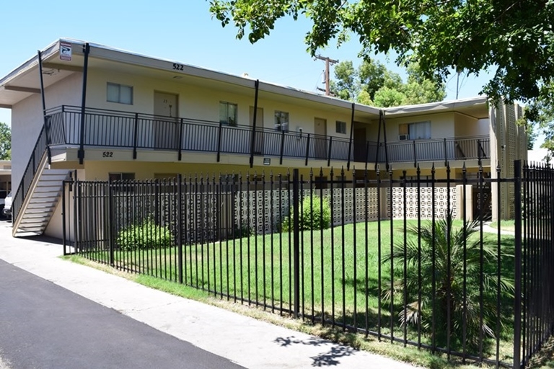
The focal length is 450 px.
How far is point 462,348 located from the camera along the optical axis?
493 centimetres

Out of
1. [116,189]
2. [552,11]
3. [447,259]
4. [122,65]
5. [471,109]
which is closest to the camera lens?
[447,259]

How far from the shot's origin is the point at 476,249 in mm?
5836

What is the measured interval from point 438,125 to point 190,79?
48.4 ft

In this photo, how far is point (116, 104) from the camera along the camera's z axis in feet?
51.5

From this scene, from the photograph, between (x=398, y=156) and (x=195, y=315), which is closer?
(x=195, y=315)

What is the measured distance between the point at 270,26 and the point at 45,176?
10.8 meters

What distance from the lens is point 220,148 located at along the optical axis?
57.7ft

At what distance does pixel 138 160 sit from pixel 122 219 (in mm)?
3211

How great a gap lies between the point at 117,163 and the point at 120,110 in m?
1.93

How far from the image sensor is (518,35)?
649cm

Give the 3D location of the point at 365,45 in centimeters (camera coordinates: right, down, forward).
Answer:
(196, -309, 988)

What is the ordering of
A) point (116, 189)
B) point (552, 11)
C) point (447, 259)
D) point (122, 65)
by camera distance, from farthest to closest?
point (122, 65) → point (116, 189) → point (552, 11) → point (447, 259)

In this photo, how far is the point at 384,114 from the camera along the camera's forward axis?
1000 inches

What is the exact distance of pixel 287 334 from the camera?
5.68 meters

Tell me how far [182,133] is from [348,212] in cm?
874

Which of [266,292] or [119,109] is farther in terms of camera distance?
[119,109]

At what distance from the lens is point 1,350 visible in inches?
207

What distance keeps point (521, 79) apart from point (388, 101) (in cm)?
2885

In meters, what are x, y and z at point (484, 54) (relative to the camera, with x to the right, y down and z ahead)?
(3.59, -2.25, 7.71)

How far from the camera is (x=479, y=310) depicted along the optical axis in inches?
205

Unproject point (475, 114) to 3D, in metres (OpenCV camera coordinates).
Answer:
(11.49, -4.07, 25.77)

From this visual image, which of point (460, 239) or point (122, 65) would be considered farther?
point (122, 65)
